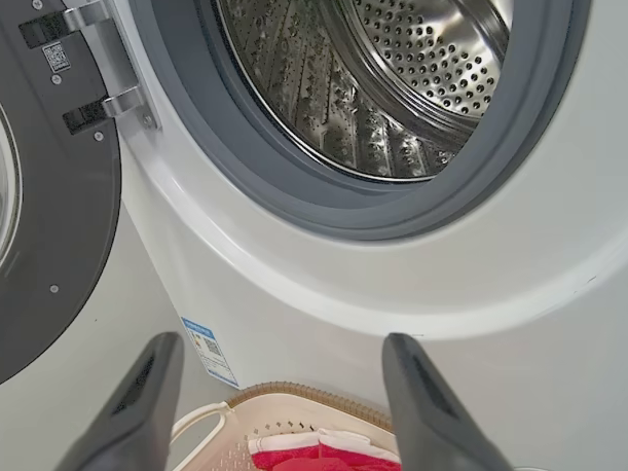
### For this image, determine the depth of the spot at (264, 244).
Estimated at 49.6 centimeters.

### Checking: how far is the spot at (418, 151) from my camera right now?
71.5 centimeters, roughly.

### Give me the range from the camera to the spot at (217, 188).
The camera is 49.9 centimeters from the spot at (217, 188).

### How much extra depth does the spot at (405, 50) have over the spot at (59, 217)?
About 27.7 centimeters.

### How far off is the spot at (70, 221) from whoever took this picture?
It's about 46.9 centimeters away.

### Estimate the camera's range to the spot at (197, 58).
Close to 47.4 centimeters.

